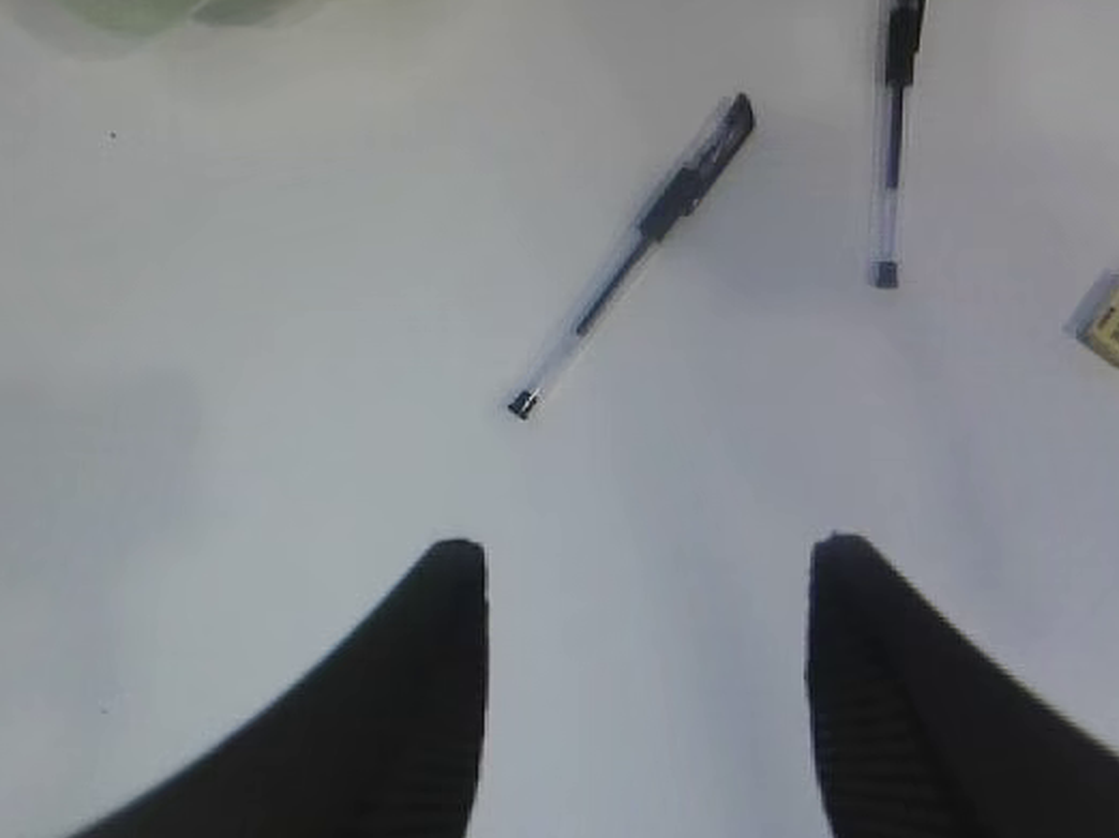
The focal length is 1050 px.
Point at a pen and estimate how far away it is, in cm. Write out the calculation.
Pixel: (727, 129)
Edge pixels: (520, 419), (749, 101)
Apparent span = √((749 - 520)² + (419 - 101)²) = 392 px
True span ≈ 15.0 cm
Distance from the camera = focal length · true span / apparent span = 1050 · 15.0 / 392 = 40.2 cm
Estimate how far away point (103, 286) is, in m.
0.375
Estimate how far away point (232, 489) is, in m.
0.364
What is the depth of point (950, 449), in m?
0.390
